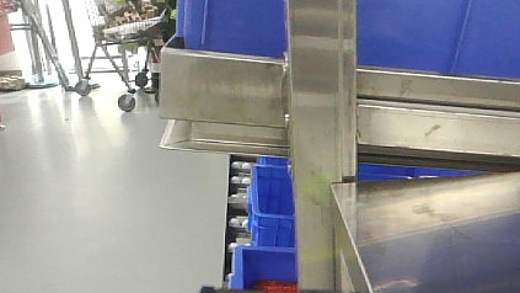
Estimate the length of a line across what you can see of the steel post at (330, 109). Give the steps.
Actual size ≈ 6.1 cm
Opposite edges: (289, 110), (355, 109)
Size in pixels = √((355 − 289)² + (110 − 109)²) = 66 px
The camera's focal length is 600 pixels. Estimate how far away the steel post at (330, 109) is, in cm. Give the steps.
Depth = focal length × actual size ÷ size in pixels = 600 × 6.1 ÷ 66 = 55.5 cm
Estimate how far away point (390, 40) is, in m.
0.668
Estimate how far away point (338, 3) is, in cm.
51.4
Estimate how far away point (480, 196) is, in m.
0.524
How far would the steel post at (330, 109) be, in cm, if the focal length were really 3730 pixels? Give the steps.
Depth = focal length × actual size ÷ size in pixels = 3730 × 6.1 ÷ 66 = 344.7 cm
